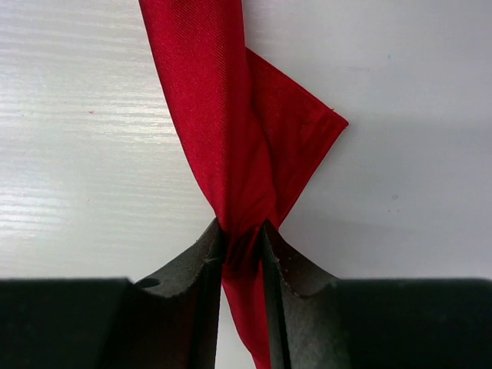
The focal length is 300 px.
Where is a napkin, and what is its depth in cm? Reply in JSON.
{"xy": [231, 139], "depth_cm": 12.8}
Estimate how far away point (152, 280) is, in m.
0.080
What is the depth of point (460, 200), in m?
0.147
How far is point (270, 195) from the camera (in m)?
0.140
